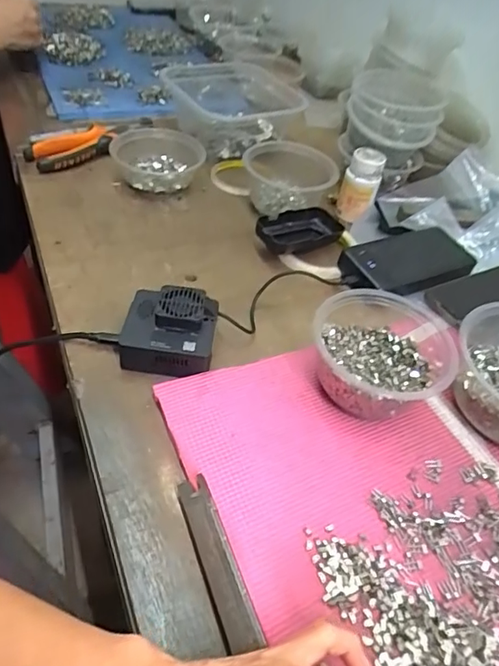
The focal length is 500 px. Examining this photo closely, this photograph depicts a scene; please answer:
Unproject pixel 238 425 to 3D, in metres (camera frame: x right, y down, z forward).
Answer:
(-0.008, 0.073, 0.394)

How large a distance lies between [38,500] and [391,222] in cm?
89.6

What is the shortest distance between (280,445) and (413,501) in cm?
10.6

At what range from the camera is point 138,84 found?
781 mm

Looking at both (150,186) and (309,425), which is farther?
(150,186)

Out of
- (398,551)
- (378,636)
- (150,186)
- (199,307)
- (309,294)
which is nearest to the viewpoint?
(378,636)

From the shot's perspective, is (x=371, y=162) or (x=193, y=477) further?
(x=371, y=162)

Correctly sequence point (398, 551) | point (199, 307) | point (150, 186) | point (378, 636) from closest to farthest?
point (378, 636)
point (398, 551)
point (199, 307)
point (150, 186)

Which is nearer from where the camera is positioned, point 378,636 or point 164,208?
point 378,636

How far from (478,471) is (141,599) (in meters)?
0.267

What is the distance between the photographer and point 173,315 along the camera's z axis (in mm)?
425

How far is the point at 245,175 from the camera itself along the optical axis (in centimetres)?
63.8

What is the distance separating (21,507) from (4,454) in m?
0.116

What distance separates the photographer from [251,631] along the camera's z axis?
0.937ft

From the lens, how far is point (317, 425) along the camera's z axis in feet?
1.336

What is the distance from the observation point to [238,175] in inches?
25.86

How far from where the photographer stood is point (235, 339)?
1.530ft

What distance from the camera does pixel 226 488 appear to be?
0.359 meters

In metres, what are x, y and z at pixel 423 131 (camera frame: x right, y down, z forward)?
(0.210, -0.244, 0.604)

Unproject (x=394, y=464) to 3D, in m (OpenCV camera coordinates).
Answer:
(0.113, 0.103, 0.391)

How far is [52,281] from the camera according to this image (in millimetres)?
495

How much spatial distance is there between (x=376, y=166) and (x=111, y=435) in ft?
1.412

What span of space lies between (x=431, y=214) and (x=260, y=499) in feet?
1.378
